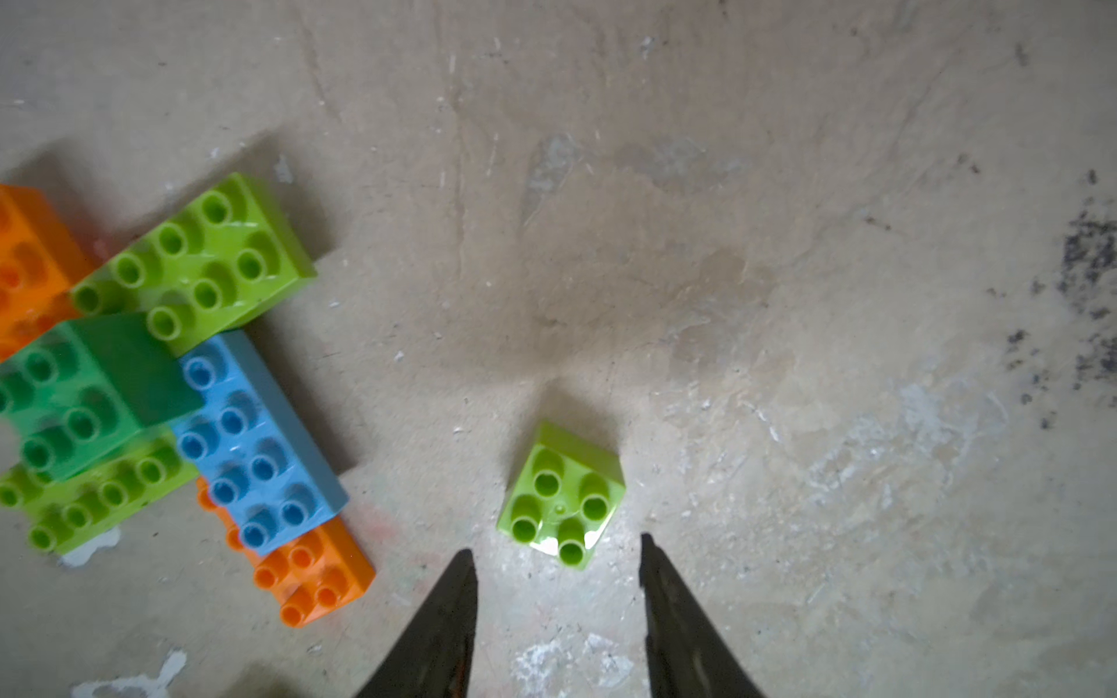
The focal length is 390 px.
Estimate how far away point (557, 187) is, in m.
0.126
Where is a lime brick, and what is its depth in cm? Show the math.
Location: (568, 490)
Opposite edges: (519, 475), (610, 519)
Size in the image = sqrt((610 - 519)^2 + (519 - 475)^2) = 101 px
Actual size: about 3.0 cm
Depth = focal length * actual size / size in the image = 390 * 3.0 / 101 = 11.6 cm
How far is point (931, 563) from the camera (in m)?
0.144
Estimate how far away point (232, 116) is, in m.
0.126
